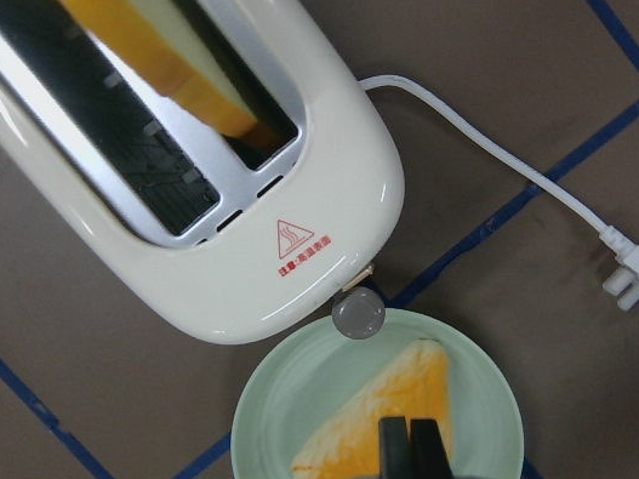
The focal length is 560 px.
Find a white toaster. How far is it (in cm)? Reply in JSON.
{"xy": [218, 250], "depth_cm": 22.8}
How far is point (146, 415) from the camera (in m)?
0.401
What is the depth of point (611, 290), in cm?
37.5
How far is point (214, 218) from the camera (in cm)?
23.0
